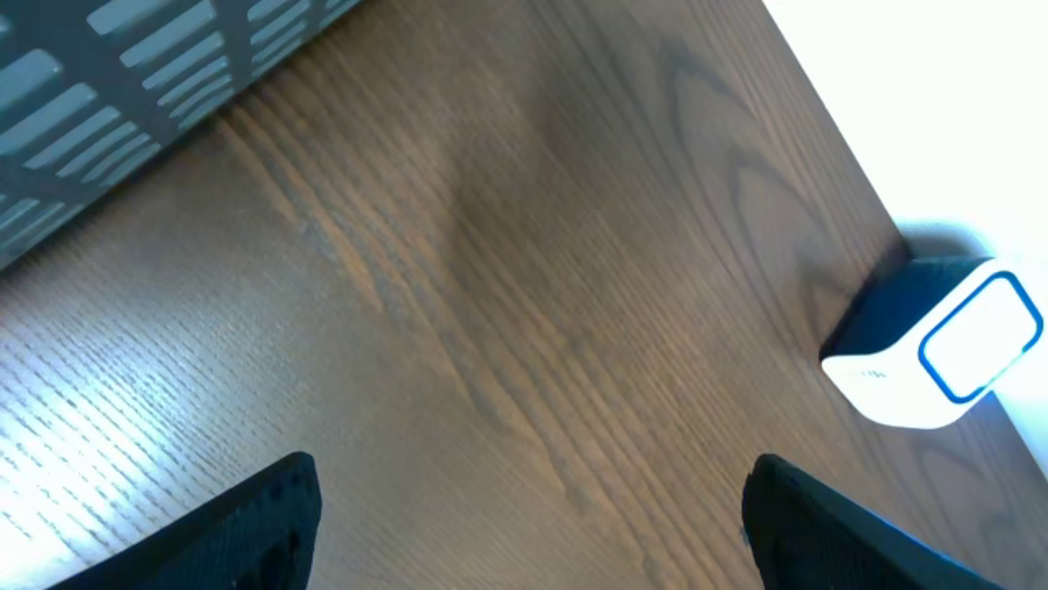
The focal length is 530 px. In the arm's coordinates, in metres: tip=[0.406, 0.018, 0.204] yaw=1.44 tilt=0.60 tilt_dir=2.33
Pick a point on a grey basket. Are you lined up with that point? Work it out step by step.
Grey basket: at (121, 68)
Spot straight below the gripper: (370, 354)
Error right in the picture: about -0.078 m
Error up in the picture: about 0.090 m
Picture right, in the arm's axes = (cos(yaw), sin(yaw)) = (cos(1.44), sin(1.44)) = (0.130, 0.991)
Picture up, in the arm's axes = (-sin(yaw), cos(yaw)) = (-0.991, 0.130)
Move = error right * picture right + error up * picture up = -0.078 * (0.130, 0.991) + 0.090 * (-0.991, 0.130) = (-0.099, -0.066) m
New position = tip + move = (0.406, 0.018) + (-0.099, -0.066) = (0.307, -0.048) m
Distance to move = sqrt((-0.099)^2 + (-0.066)^2) = 0.119 m
Lined up (within 0.02 m)? 0.119 >= 0.02, so no
